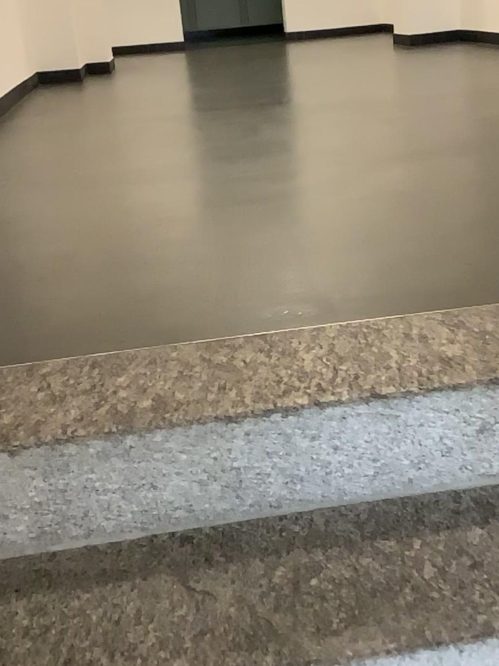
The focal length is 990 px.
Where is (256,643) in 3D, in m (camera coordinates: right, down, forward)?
(0.01, 0.35, 1.16)

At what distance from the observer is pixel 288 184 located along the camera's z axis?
2818mm

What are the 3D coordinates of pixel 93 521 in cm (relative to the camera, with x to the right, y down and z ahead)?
(-21, 25, 139)

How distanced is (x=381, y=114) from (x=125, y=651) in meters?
3.15

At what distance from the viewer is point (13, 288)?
80.4 inches

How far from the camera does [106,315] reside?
180 centimetres

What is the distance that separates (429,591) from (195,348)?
551 millimetres

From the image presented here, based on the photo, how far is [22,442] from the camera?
1.36m

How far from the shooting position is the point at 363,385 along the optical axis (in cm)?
140

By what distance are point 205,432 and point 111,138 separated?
9.43 ft

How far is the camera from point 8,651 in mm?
1184

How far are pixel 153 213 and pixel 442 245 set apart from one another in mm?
882

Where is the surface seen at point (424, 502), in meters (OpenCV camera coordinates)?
(0.24, 0.23, 1.39)

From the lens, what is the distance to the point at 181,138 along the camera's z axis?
3847 millimetres

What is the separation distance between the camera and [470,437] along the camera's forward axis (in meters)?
1.39

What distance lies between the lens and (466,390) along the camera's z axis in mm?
1386
